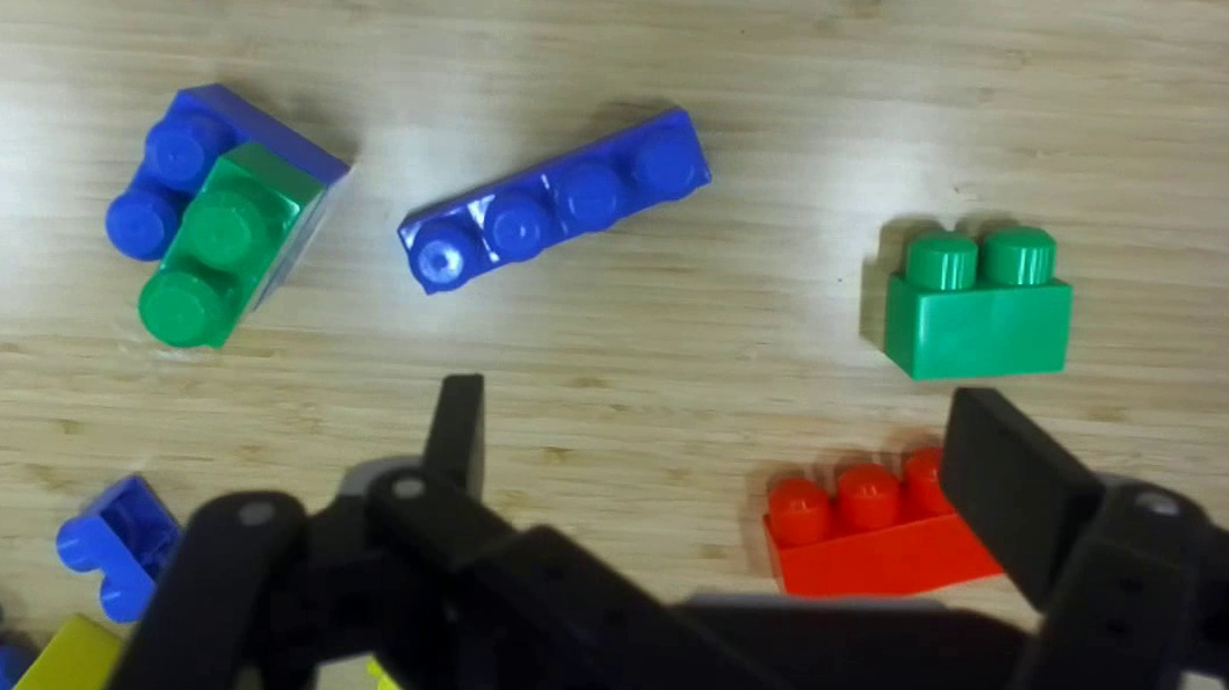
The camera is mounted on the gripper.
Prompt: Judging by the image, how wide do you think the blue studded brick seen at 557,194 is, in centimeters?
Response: 3.4 centimeters or so.

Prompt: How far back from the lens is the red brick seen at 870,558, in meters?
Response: Around 0.407 meters.

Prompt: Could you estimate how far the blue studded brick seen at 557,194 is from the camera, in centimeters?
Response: The camera is 33.9 centimeters from the blue studded brick seen at 557,194.

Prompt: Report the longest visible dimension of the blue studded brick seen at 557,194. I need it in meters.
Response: around 0.123 meters

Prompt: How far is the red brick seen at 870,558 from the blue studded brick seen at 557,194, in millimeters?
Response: approx 233 millimeters

